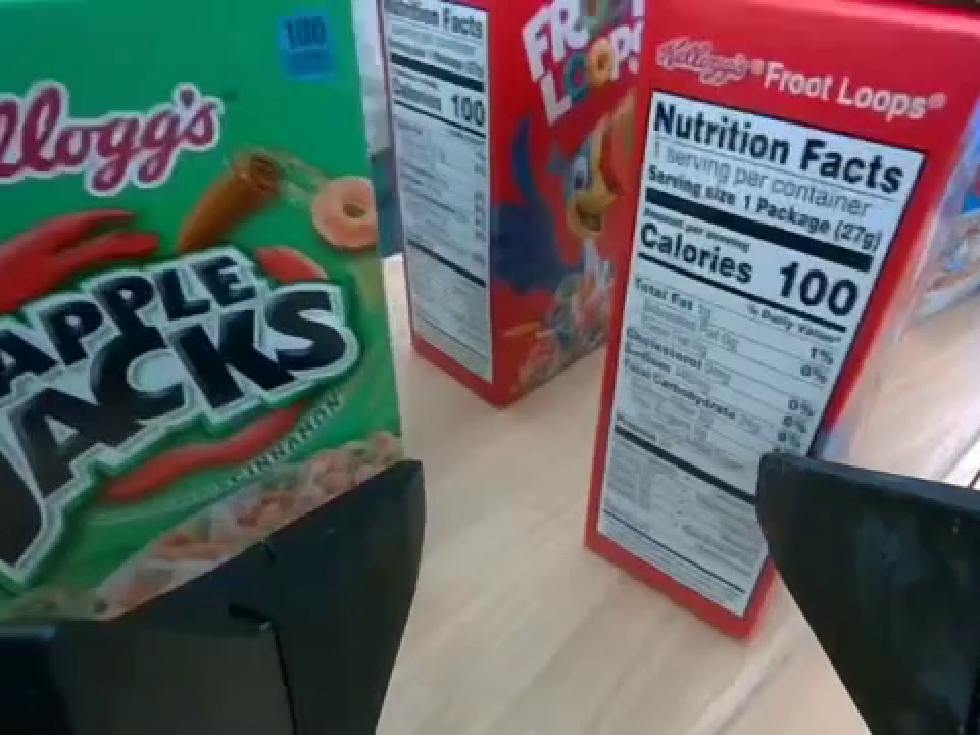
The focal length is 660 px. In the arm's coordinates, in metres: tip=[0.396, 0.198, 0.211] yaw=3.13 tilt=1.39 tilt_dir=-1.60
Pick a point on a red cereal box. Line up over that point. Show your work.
Red cereal box: at (511, 72)
Where the gripper would land: (563, 685)
Offset right in the image ≈ -0.017 m
Offset up in the image ≈ 0.069 m
Image right, in the arm's axes = (cos(yaw), sin(yaw)) = (cos(3.13), sin(3.13)) = (-1.000, 0.012)
Image up, in the arm's axes = (-sin(yaw), cos(yaw)) = (-0.012, -1.000)
Move = offset right × image right + offset up × image up = -0.017 × (-1.000, 0.012) + 0.069 × (-0.012, -1.000) = (0.016, -0.069) m
New position = tip + move = (0.396, 0.198) + (0.016, -0.069) = (0.412, 0.129) m
Distance to move = √(0.016² + (-0.069)²) = 0.071 m
Lined up before moving (within 0.02 m)? 0.071 ≥ 0.02, so no
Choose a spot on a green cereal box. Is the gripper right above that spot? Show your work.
Green cereal box: at (135, 380)
Where the gripper would land: (563, 685)
Offset right in the image ≈ -0.066 m
Offset up in the image ≈ -0.007 m (measured parallel to the ground, though from here the point appears above the landing spot)
Image right, in the arm's axes = (cos(yaw), sin(yaw)) = (cos(3.13), sin(3.13)) = (-1.000, 0.012)
Image up, in the arm's axes = (-sin(yaw), cos(yaw)) = (-0.012, -1.000)
Move = offset right × image right + offset up × image up = -0.066 × (-1.000, 0.012) + (-0.007) × (-0.012, -1.000) = (0.066, 0.006) m
New position = tip + move = (0.396, 0.198) + (0.066, 0.006) = (0.462, 0.204) m
Distance to move = √(0.066² + 0.006²) = 0.066 m
Lined up (within 0.02 m)? 0.066 ≥ 0.02, so no
